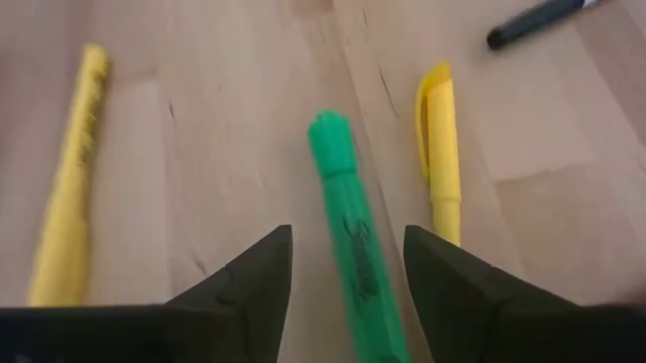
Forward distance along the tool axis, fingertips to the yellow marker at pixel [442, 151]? 3.4 cm.
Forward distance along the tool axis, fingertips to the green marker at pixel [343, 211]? 1.5 cm.
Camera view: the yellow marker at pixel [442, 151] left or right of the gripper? I'd say right.
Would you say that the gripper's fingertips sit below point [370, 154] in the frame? Yes.
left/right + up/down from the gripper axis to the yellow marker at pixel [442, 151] It's 3.9 cm to the right and 2.1 cm up.
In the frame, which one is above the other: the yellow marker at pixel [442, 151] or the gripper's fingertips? The yellow marker at pixel [442, 151] appears above the gripper's fingertips in the frame.
